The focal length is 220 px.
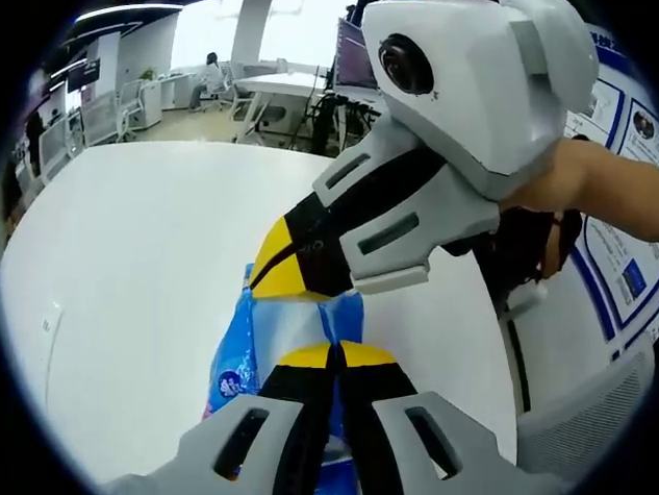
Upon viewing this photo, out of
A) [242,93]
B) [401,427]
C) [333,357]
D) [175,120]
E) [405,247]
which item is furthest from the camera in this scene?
[175,120]

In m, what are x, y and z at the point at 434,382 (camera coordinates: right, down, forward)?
(0.102, 0.134, 0.169)

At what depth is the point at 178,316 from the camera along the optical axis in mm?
165

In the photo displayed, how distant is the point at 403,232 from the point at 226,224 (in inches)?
9.17

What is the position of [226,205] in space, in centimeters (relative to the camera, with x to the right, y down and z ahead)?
(-14.2, -5.7, 27.7)

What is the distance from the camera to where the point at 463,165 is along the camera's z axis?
0.203 ft

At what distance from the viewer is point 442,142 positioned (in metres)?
0.06

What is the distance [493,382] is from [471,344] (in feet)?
0.21

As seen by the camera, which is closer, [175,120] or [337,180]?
[337,180]

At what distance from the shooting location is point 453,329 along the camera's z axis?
0.703 ft

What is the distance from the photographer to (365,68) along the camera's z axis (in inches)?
22.49

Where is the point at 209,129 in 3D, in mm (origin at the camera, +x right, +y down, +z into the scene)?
(-1612, -1553, 2313)

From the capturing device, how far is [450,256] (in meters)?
0.30

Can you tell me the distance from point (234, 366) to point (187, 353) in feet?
0.28

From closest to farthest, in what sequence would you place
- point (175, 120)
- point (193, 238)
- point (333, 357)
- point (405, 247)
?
point (405, 247) → point (333, 357) → point (193, 238) → point (175, 120)

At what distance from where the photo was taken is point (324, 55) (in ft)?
9.58

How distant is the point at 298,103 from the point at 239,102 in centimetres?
60.6

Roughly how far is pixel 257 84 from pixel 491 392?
2.05 metres

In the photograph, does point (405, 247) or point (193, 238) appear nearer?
point (405, 247)

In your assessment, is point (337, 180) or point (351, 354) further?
point (337, 180)

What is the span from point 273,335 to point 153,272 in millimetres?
176

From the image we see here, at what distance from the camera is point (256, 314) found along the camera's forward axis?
0.406ft

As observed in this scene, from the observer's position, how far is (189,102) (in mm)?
2783
